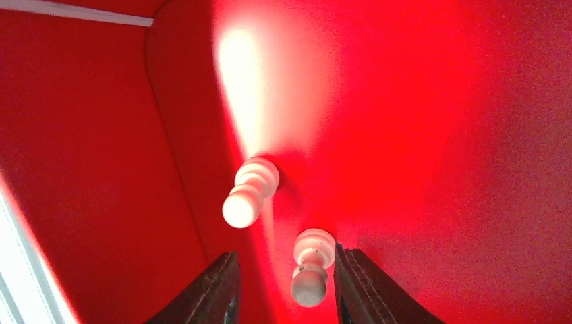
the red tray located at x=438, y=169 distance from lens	9.5 cm
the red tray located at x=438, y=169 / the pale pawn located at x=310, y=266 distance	5.3 cm
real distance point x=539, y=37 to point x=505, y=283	8.4 cm
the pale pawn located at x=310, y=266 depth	9.5 cm
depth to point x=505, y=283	10.6 cm
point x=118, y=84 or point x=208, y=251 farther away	Point x=208, y=251
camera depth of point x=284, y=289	12.6 cm
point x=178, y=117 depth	10.5 cm
